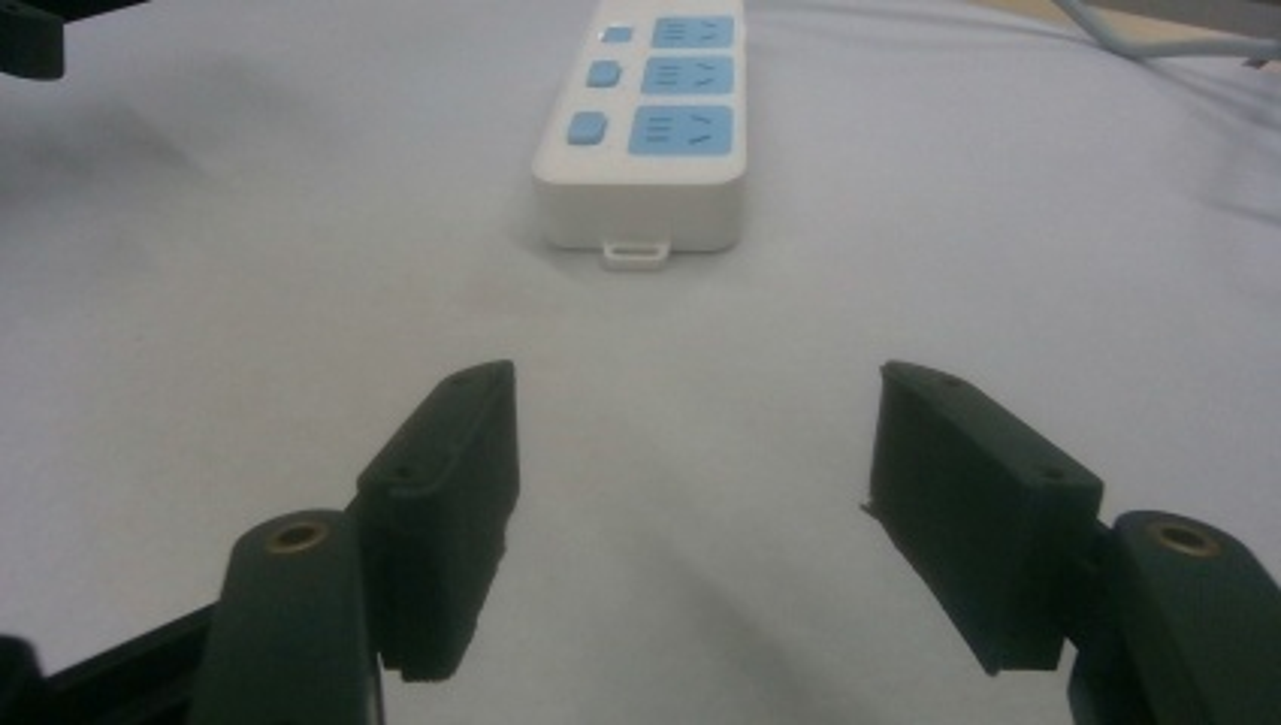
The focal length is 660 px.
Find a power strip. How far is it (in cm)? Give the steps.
Pixel: (642, 152)
Edge pixels: (545, 134), (744, 134)
Size in pixels = 744 - 545 = 199 px
True size ≈ 7.0 cm
Distance = focal length · true size / size in pixels = 660 · 7.0 / 199 = 23.2 cm
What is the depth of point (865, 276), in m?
0.218
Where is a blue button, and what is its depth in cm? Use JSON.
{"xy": [590, 122], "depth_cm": 23.1}
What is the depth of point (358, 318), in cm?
21.6
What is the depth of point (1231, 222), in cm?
22.7
